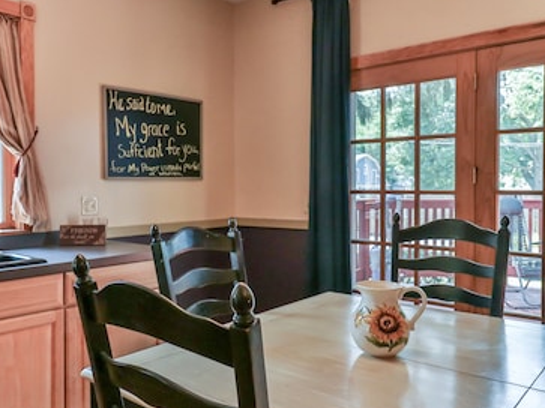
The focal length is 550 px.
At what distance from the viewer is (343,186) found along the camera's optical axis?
3.64 metres

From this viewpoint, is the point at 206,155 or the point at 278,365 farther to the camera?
the point at 206,155

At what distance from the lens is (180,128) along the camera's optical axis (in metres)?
3.79

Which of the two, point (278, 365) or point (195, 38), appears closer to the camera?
point (278, 365)

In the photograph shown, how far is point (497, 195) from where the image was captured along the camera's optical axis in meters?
3.26

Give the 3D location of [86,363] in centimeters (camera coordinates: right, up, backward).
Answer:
(-88, -76, -248)

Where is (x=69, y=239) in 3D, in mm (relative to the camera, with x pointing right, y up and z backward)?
(-1099, -189, -2866)

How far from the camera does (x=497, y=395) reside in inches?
50.5

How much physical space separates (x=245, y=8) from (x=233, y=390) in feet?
11.6

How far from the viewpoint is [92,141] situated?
317 centimetres

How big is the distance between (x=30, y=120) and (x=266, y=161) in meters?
1.79

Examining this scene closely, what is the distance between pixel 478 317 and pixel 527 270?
4.53ft

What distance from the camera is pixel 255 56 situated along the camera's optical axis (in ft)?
13.7

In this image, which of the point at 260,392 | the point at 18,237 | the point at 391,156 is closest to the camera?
the point at 260,392

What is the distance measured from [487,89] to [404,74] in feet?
1.60

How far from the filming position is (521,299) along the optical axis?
10.7ft

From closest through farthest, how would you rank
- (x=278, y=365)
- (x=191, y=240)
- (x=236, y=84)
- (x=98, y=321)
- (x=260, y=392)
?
1. (x=260, y=392)
2. (x=98, y=321)
3. (x=278, y=365)
4. (x=191, y=240)
5. (x=236, y=84)

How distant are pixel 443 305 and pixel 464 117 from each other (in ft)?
3.70

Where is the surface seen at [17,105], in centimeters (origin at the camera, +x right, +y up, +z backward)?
(-131, 51, -271)

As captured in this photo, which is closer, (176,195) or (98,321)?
(98,321)

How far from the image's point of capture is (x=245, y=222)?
420cm

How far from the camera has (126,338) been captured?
2.68m

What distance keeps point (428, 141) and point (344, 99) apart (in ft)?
1.89
